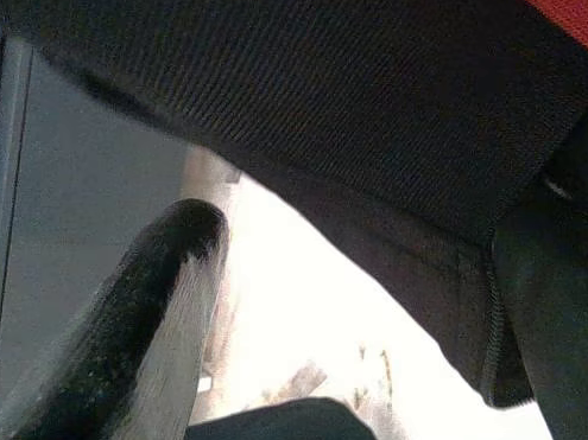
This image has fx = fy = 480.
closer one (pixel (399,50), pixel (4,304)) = Pixel (399,50)
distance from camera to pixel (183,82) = 7.5 cm
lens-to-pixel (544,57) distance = 7.8 cm
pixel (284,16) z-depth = 6.7 cm
